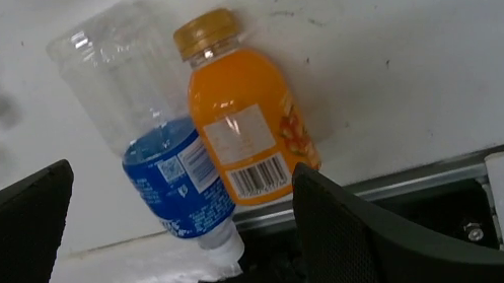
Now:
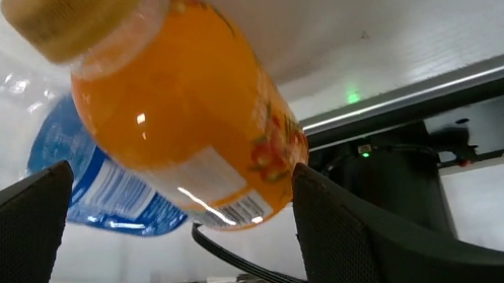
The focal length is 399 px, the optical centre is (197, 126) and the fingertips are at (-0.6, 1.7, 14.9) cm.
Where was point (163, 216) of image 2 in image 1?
[214, 204]
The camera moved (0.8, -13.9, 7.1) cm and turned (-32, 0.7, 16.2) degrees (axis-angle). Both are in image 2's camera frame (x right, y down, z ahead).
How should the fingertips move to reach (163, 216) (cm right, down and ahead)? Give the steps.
Match in image 1: (214, 204)
Lens distortion: small
Corrected for the turn = (214, 204) rotated by (32, -0.7, -16.2) degrees = (199, -31)
Disparity in y = -31 - 216 = -247 px
Pixels from centre = -31 - 126 = -157 px
Depth = (focal length * move down - pixels from centre * move ahead) / disparity = (399 * (-13.9) - (-157) * 7.1) / (-247) = (-5546.1 - (-1114.7)) / (-247) = -4431.4 / (-247) = 17.9 cm
Right of the camera = (x - centre x) * depth / focal length = (163 - 197) * 17.9 / 399 = -1.5 cm
Down from the camera = (y - centre y) * depth / focal length = (216 - 126) * 17.9 / 399 = 4.0 cm
Offset = (right, down, depth) - fingertips = (-1.5, 4.0, 17.9) - (-0.6, 1.7, 14.9) = (-0.9, 2.3, 3.0) cm
Between the fingers? no
